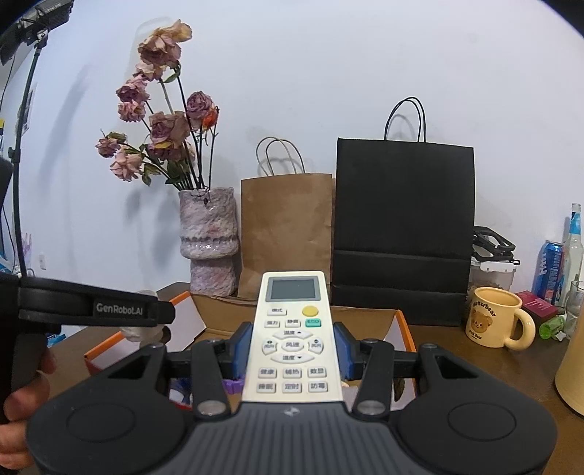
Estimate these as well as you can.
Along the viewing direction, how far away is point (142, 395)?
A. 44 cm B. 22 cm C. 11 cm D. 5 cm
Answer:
D
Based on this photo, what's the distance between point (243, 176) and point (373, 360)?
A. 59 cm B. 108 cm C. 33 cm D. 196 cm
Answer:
A
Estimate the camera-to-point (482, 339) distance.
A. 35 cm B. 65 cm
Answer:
A
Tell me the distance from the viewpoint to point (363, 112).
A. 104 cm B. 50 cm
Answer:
B
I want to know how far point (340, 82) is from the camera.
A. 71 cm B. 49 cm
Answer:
B
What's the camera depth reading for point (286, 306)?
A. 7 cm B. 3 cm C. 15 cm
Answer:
C
